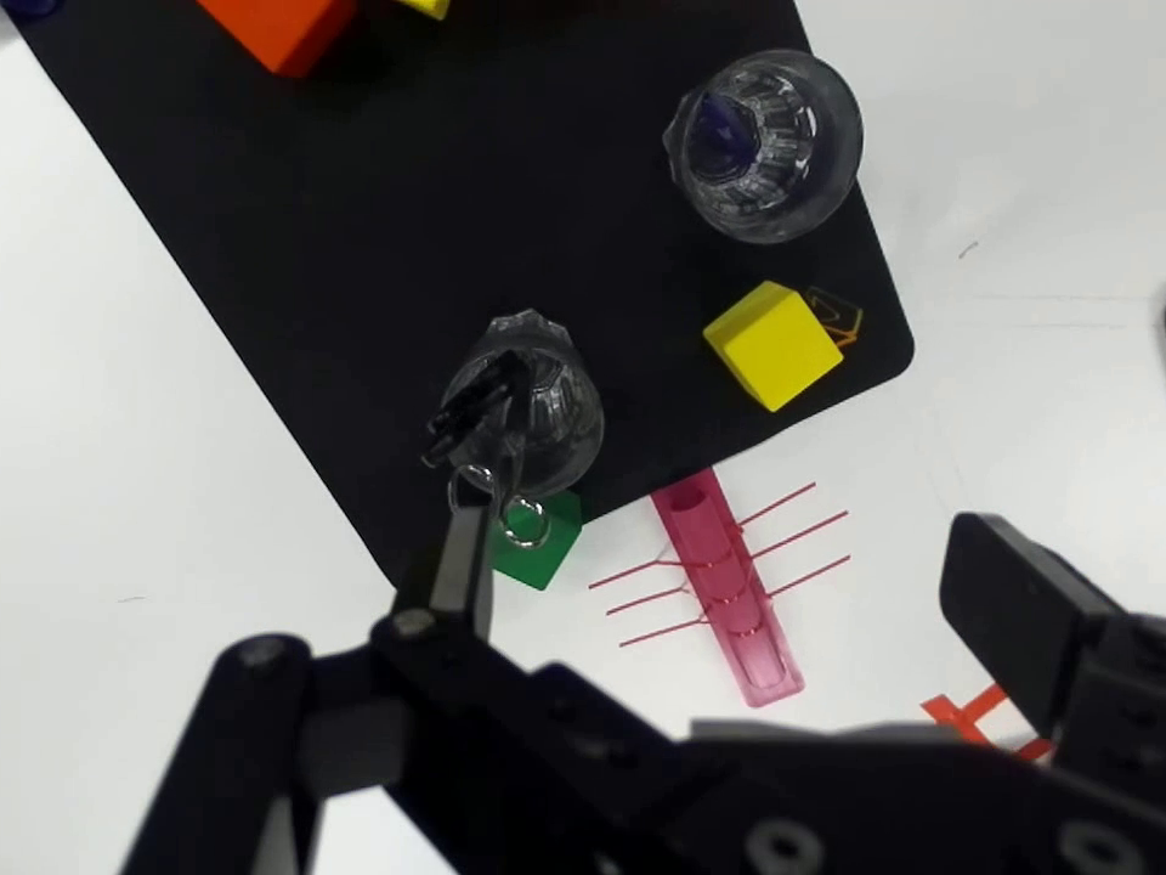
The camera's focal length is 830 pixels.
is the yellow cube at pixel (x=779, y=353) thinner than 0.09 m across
Yes.
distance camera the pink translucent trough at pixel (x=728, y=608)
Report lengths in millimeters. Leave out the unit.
549
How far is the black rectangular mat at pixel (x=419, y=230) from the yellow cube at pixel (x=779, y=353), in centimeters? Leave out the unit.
21.5
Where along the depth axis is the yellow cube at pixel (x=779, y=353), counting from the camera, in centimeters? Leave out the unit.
45.8
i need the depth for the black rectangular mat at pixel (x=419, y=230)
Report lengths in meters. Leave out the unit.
0.480
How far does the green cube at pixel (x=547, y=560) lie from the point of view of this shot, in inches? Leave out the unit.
19.6
